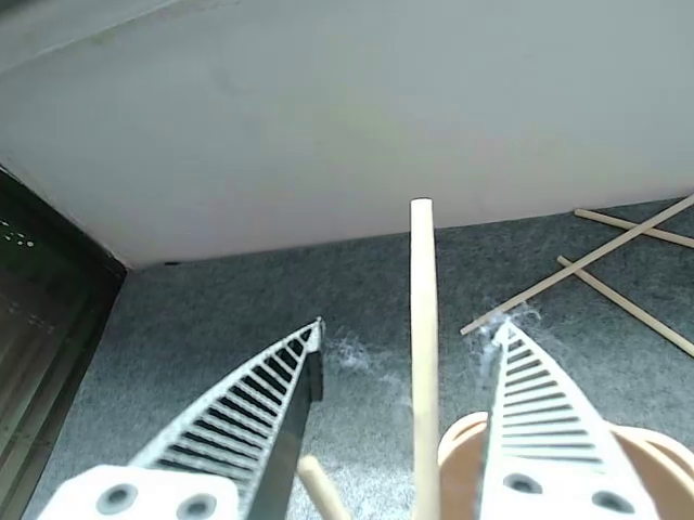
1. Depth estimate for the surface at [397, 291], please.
Looks like 39.7 centimeters.
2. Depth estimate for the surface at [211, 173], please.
Looks like 39.7 centimeters.
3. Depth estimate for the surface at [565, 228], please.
Looks like 37.5 centimeters.
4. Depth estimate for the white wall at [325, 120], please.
Looks like 33.8 centimeters.
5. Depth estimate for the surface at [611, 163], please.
Looks like 33.9 centimeters.
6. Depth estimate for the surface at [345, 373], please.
Looks like 37.2 centimeters.
